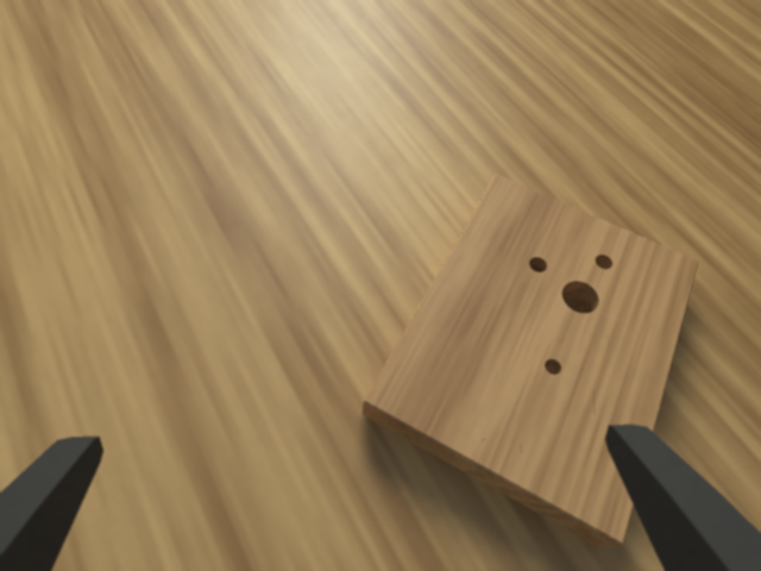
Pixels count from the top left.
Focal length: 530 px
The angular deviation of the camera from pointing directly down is 30 deg.
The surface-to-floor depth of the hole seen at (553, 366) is 0.5 cm.
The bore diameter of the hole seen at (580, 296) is 1.2 cm.
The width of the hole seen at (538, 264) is 0.6 cm.
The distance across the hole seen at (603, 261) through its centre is 0.6 cm.
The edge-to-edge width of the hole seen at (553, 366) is 0.5 cm.
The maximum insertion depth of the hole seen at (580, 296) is 1.1 cm.
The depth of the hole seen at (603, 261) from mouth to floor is 0.4 cm.
